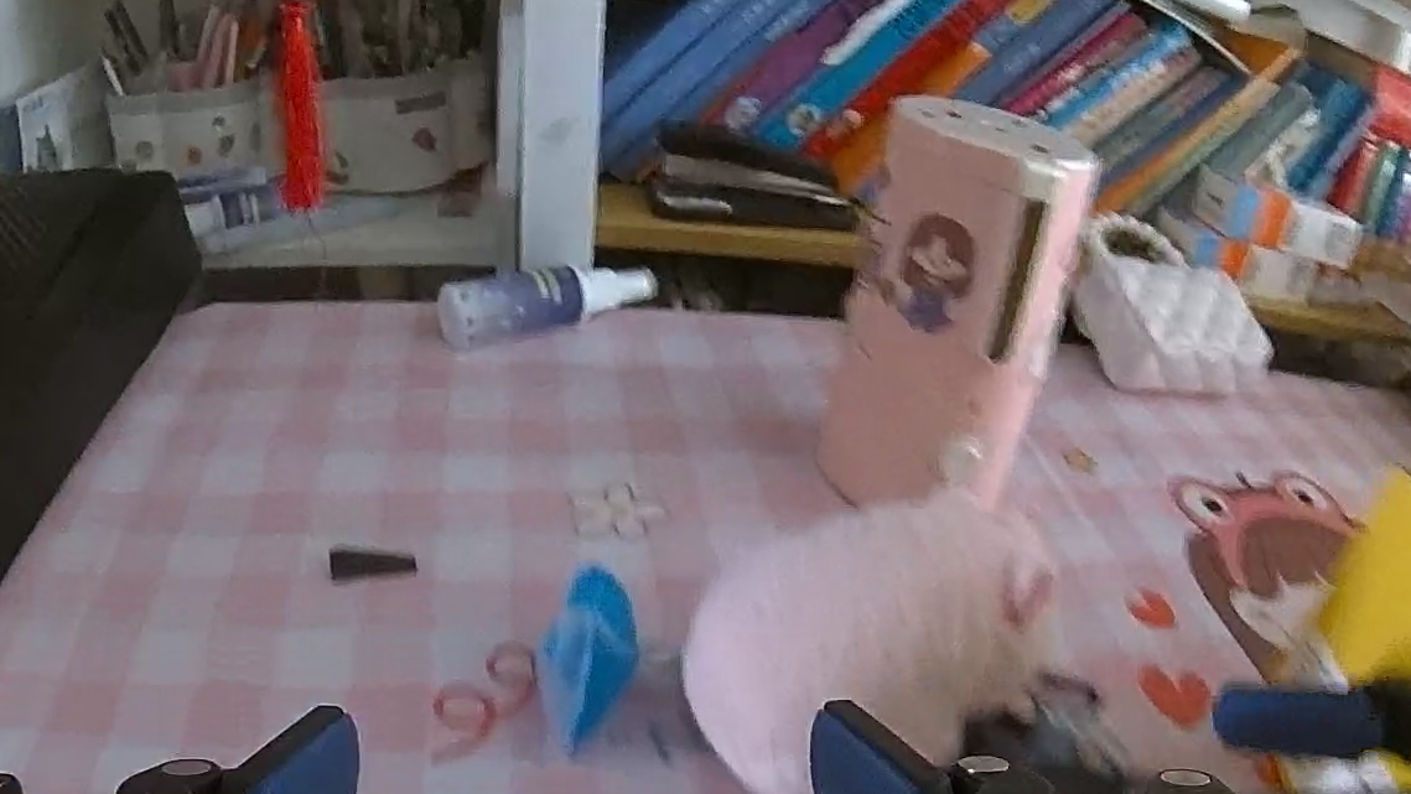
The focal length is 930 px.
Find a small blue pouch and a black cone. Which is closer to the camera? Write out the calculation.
Small blue pouch: pixel (585, 665), depth ≈ 26.2 cm
Black cone: pixel (371, 562), depth ≈ 32.7 cm
Depths: 26.2 < 32.7
Closer to the camera: small blue pouch
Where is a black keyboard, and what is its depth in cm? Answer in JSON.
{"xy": [3, 411], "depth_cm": 33.7}
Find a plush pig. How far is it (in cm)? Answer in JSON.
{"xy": [856, 632], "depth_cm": 22.1}
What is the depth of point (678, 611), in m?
0.322
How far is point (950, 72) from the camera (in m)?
0.500
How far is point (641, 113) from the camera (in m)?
0.524
